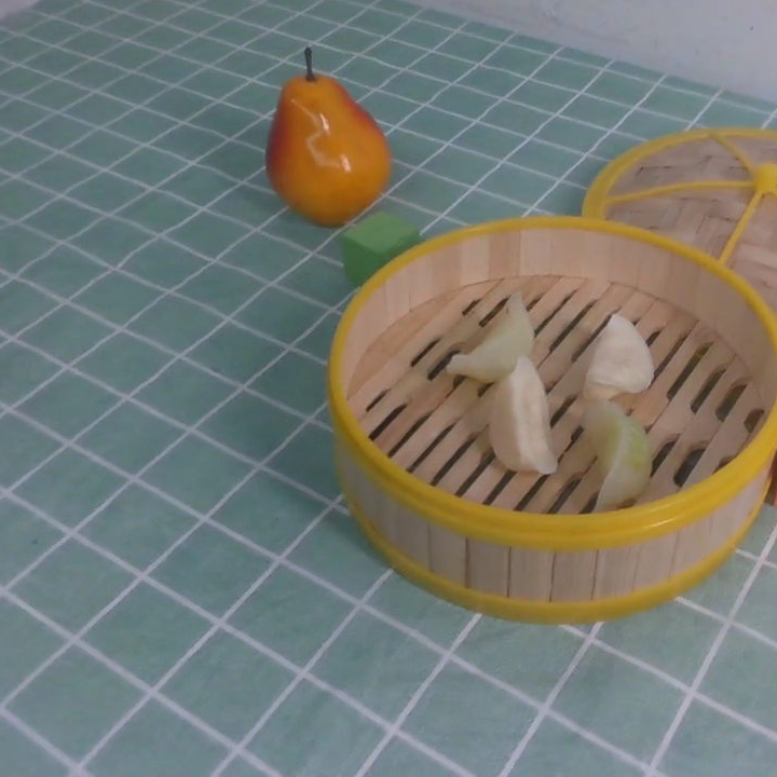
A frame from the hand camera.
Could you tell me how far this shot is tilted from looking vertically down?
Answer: 46 deg
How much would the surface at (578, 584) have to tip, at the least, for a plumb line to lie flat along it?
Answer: 1 deg
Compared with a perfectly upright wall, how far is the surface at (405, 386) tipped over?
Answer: 86 deg
